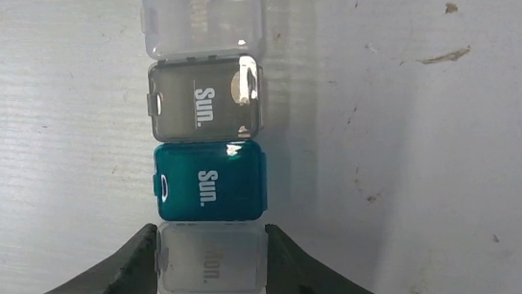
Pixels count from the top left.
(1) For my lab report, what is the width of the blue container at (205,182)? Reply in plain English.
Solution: Looks like 28 millimeters.
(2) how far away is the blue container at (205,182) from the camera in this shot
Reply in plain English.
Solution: Around 131 millimeters.
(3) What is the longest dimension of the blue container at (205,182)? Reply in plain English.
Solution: I'd put the blue container at (205,182) at 39 millimeters.
